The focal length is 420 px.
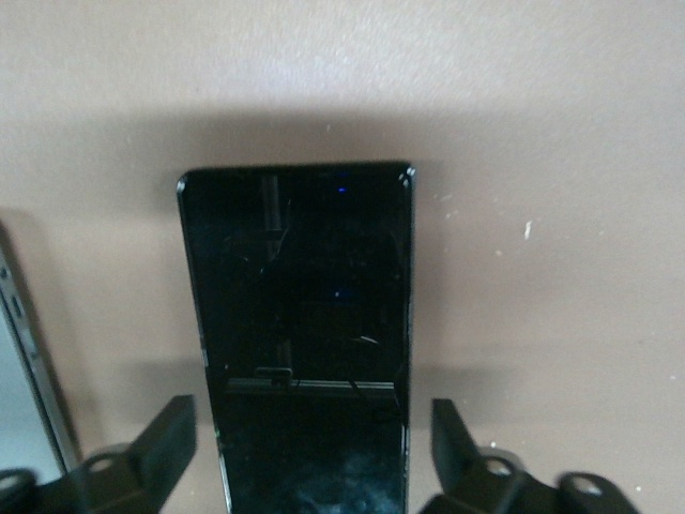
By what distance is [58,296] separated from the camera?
14.3cm

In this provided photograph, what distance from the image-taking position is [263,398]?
141 mm

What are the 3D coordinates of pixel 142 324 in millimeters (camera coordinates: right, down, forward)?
(-72, 24, 146)

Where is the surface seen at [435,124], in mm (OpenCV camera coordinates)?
(27, -40, 124)

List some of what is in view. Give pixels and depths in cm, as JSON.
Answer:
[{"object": "black phone", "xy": [299, 300], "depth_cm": 12.9}]

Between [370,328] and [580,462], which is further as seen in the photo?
[580,462]

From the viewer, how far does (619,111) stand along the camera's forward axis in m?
0.123

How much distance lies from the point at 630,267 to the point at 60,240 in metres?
0.191

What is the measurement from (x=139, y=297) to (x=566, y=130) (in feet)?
0.489

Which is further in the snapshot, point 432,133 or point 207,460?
point 207,460

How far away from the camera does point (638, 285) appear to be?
141mm

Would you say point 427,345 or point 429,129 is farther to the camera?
point 427,345

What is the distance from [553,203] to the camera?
0.433ft

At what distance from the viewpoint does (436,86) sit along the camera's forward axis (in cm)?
12.1

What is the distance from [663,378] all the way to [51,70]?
23.0 cm

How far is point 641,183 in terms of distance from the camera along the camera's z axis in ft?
0.426

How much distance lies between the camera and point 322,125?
4.90 inches

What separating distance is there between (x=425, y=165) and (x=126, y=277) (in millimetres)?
106
